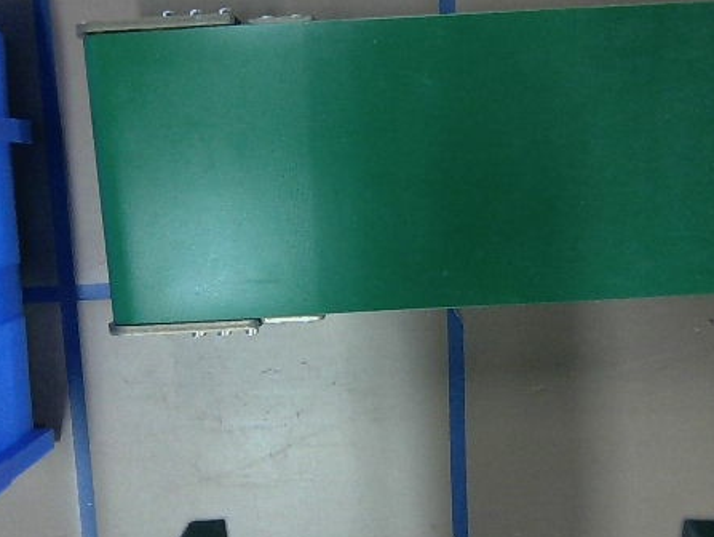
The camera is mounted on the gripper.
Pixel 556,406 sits 0.464 m from the camera.
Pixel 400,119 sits 0.376 m from the camera.
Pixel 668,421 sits 0.462 m from the camera.
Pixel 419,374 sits 0.466 m from the camera.
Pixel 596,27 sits 0.366 m from the camera.
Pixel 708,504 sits 0.467 m from the camera.
